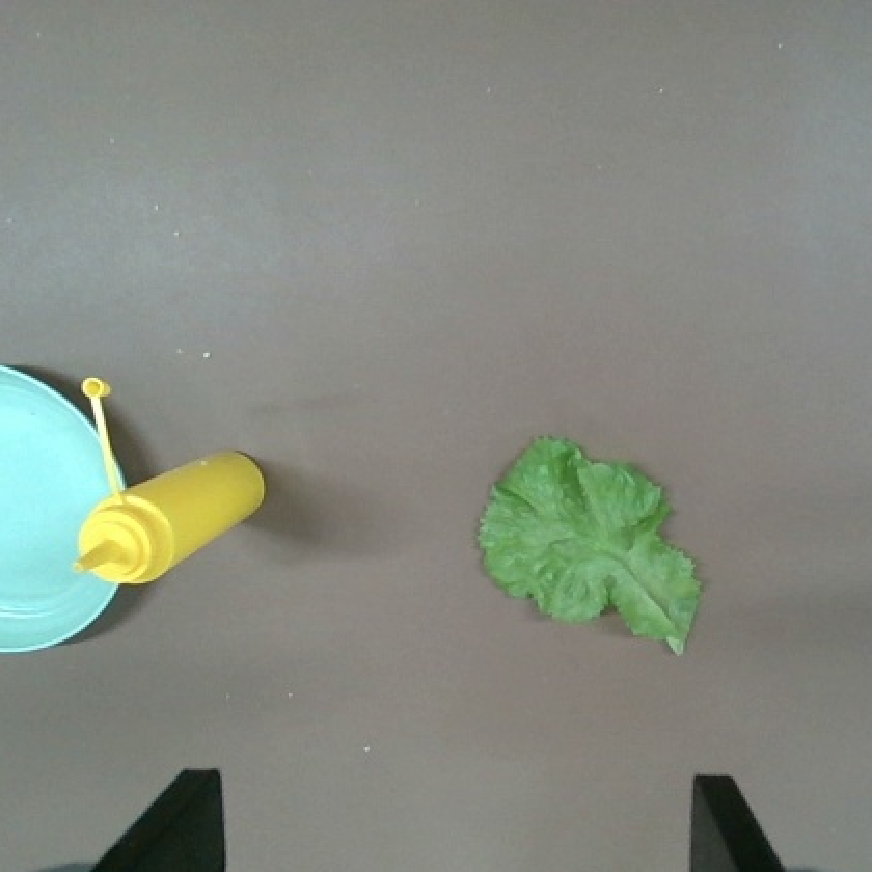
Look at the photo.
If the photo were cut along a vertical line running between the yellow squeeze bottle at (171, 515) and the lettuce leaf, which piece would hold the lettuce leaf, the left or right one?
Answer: Right
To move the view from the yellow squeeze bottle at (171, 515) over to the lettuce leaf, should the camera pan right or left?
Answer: Right
